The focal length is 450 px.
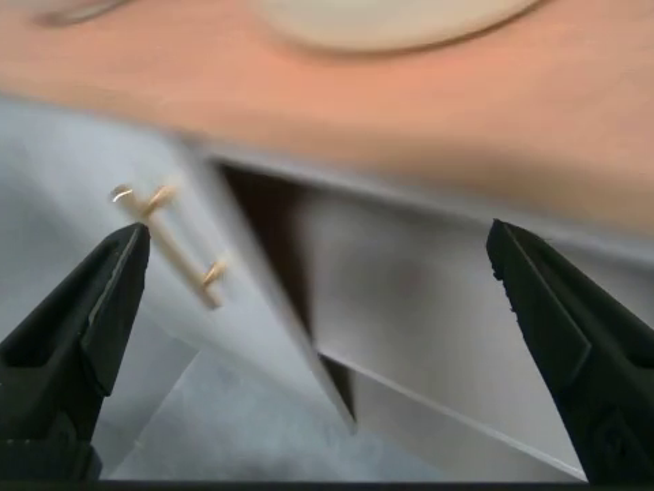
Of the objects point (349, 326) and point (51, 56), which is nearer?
point (51, 56)

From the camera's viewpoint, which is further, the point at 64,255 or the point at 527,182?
the point at 64,255

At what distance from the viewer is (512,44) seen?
0.14m

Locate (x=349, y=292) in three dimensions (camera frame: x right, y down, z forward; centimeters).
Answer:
(2.4, 5.3, 50.9)

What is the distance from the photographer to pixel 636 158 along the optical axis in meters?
0.10

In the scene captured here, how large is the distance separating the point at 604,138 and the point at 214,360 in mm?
982

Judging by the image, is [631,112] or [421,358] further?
[421,358]

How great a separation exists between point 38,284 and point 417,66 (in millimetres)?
704

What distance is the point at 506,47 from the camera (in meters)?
0.14

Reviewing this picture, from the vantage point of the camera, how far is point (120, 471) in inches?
35.81

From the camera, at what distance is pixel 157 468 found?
35.18 inches

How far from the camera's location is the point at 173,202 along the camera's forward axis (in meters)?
0.30

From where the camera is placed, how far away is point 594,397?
0.277ft

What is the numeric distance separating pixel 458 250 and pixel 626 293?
0.516 ft

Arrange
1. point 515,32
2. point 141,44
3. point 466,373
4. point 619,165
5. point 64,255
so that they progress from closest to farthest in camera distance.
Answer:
point 619,165 → point 515,32 → point 141,44 → point 466,373 → point 64,255

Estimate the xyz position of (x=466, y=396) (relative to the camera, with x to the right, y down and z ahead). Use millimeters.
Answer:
(123, 134, 410)

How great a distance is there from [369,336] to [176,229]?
0.23m

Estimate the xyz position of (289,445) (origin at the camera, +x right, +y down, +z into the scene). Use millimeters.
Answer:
(-74, 386, 859)

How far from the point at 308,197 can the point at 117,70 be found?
41.7 cm

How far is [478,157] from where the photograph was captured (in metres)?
0.12

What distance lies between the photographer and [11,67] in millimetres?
228

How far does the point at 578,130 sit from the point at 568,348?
0.06 metres

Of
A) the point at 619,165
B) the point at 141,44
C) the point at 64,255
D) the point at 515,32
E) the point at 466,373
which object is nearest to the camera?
the point at 619,165
